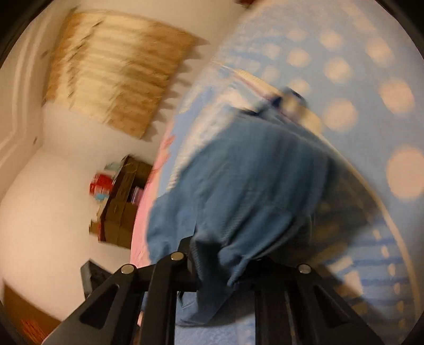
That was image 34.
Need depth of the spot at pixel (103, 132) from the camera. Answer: The camera is 187 cm from the spot at pixel (103, 132).
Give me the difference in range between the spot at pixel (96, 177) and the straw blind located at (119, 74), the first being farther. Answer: The spot at pixel (96, 177) is 60 cm farther back.
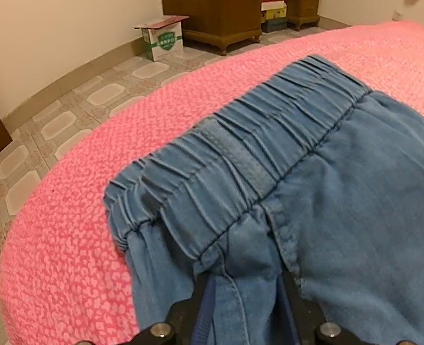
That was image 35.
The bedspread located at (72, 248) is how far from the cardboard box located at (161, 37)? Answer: It's about 152 cm.
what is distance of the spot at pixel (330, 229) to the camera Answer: Looks like 10 cm.
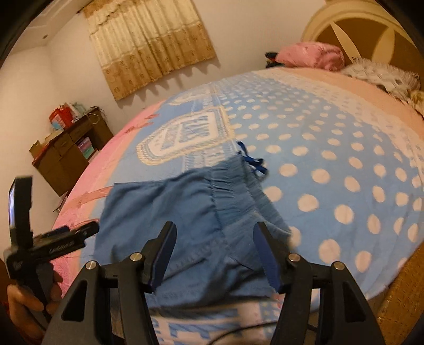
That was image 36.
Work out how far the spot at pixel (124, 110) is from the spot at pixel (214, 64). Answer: I'd say 145 cm.
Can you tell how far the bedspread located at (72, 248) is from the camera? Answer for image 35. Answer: Roughly 15 cm from the viewpoint.
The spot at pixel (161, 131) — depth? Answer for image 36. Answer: It's 58 cm away.
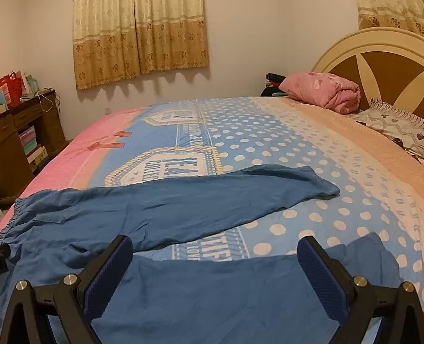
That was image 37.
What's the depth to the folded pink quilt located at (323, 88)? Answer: 111 cm.
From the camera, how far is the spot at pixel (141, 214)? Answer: That's 42 cm.
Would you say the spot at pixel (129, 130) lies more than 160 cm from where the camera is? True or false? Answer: false
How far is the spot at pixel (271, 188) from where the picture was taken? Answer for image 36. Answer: The camera is 23 cm from the spot at pixel (271, 188).
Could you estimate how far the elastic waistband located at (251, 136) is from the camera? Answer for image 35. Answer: Roughly 13 cm.
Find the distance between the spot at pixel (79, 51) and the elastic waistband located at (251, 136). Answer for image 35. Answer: Somewhere around 162 cm.
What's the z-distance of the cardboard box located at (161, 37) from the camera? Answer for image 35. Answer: 139 cm, roughly.
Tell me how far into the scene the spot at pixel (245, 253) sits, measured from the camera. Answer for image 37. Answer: Roughly 32 cm from the viewpoint.
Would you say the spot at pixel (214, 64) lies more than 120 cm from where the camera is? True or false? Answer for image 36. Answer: true
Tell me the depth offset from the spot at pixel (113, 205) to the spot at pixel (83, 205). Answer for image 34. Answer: Approximately 23 cm.
